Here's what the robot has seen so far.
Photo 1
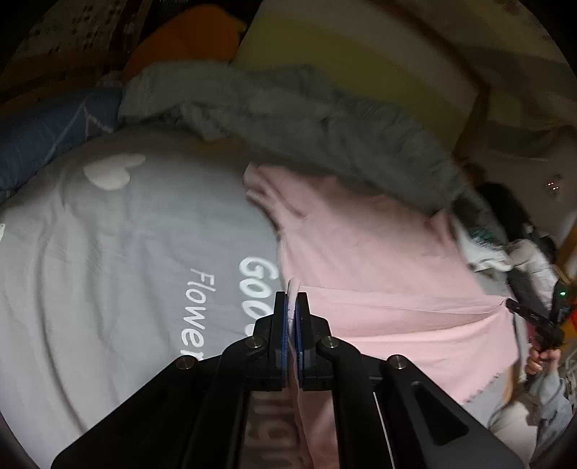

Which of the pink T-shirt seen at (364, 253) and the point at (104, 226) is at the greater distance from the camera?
the pink T-shirt seen at (364, 253)
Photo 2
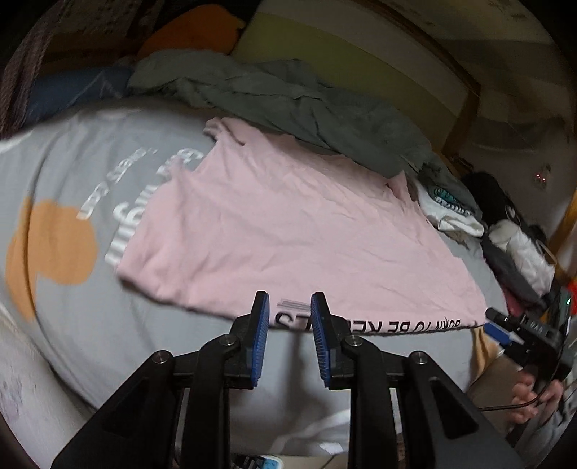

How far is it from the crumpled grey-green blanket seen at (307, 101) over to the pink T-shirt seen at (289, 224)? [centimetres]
approximately 62 centimetres
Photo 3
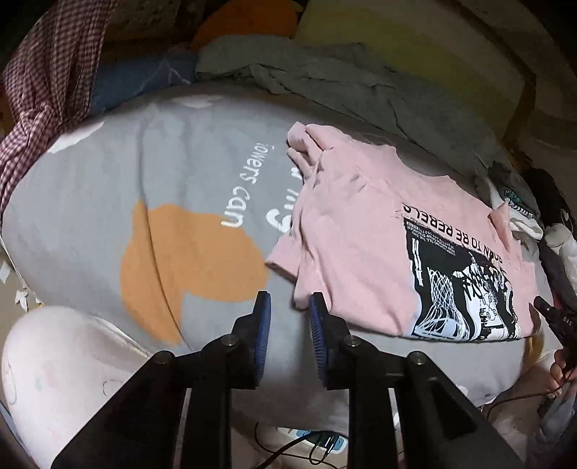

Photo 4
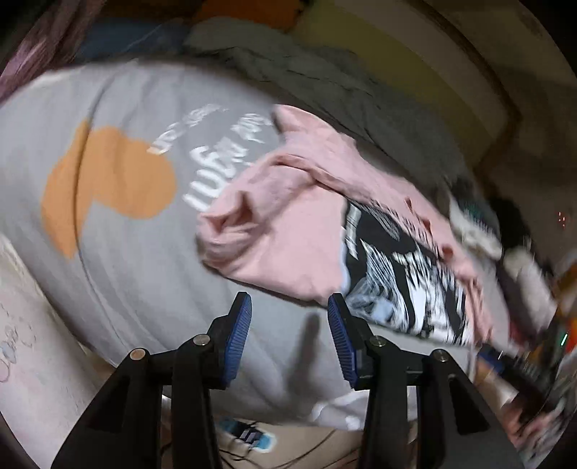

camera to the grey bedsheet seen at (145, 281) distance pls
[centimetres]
approximately 10 centimetres
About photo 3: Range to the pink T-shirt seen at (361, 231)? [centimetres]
approximately 18 centimetres
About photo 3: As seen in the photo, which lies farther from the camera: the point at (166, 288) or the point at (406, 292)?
the point at (406, 292)
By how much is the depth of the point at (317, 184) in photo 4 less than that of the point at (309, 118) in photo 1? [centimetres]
39 centimetres
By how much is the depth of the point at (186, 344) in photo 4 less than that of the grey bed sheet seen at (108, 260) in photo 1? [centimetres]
8 centimetres
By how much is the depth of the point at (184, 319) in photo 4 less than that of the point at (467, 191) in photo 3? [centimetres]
35 centimetres
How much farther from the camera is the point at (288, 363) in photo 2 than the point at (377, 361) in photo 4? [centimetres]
6 centimetres
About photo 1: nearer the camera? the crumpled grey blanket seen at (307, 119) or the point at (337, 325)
the point at (337, 325)
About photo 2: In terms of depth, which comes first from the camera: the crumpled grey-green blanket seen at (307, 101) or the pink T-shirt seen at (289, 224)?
the pink T-shirt
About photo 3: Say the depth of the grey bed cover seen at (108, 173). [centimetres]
approximately 16 centimetres
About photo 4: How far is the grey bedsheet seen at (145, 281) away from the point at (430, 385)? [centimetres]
approximately 14 centimetres
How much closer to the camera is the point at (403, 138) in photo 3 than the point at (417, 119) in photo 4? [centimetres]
21 centimetres
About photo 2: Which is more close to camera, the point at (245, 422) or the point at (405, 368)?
the point at (405, 368)
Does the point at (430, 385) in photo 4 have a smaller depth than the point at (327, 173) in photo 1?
yes
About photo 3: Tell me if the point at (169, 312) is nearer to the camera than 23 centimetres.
yes
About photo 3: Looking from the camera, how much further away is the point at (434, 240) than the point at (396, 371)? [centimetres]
approximately 14 centimetres
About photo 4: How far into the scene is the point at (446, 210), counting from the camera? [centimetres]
approximately 48 centimetres
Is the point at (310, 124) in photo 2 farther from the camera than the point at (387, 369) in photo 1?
yes
